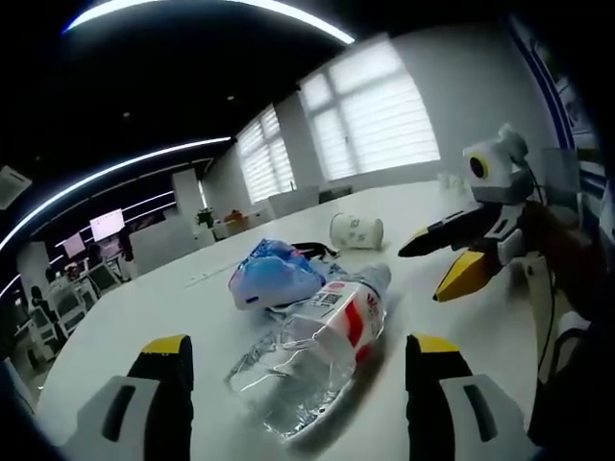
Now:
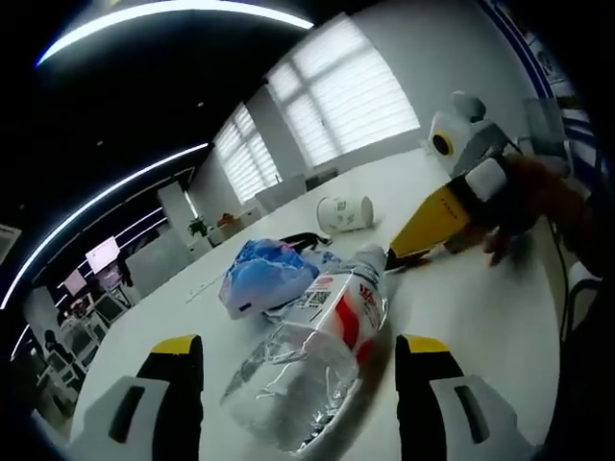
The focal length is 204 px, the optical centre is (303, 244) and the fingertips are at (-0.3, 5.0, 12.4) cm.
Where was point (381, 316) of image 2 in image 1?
[380, 326]
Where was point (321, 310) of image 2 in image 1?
[333, 309]
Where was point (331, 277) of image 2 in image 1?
[342, 283]
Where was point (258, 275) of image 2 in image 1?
[272, 271]
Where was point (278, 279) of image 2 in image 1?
[289, 279]
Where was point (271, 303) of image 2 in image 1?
[278, 300]
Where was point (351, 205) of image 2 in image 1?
[364, 224]
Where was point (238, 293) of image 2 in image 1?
[248, 285]
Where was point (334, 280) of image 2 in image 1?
[345, 286]
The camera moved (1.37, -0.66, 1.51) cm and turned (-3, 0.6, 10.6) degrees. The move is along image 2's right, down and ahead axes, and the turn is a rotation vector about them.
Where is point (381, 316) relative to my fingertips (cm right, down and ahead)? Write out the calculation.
Same point in image 1: (380, 326)
Lens distortion: noticeable, but triangulation still works here
Corrected for the turn = (380, 326) rotated by (3, -0.6, -10.6) degrees = (389, 299)
Shift in y = 299 - 316 = -17 px
Pixels from centre = 299 - 244 = 55 px
Depth = (focal length * move down - pixels from centre * move ahead) / shift = (204 * (-0.66) - 55 * 1.51) / (-17) = (-134.64 - 83.05) / (-17) = -217.69 / (-17) = 12.8 cm
Right of the camera ≈ 5.4 cm
Down from the camera ≈ 5.0 cm
From the fingertips = (right, down, depth) - fingertips = (5.4, 5.0, 12.8) - (-0.3, 5.0, 12.4) = (5.7, 0.0, 0.4) cm
Between the fingers? no
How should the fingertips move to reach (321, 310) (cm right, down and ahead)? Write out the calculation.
Same point in image 1: (333, 309)
Lens distortion: small
Corrected for the turn = (333, 309) rotated by (3, -0.6, -10.6) degrees = (341, 291)
Shift in x = 341 - 321 = 20 px
Pixels from centre = 341 - 303 = 38 px
Depth = (focal length * move right - pixels from centre * move ahead) / shift = (204 * 1.37 - 38 * 1.51) / 20 = (279.48 - 57.38) / 20 = 222.1 / 20 = 11.1 cm
Right of the camera ≈ 1.1 cm
Down from the camera ≈ 3.8 cm
From the fingertips = (right, down, depth) - fingertips = (1.1, 3.8, 11.1) - (-0.3, 5.0, 12.4) = (1.4, -1.2, -1.3) cm
Between the fingers? maybe
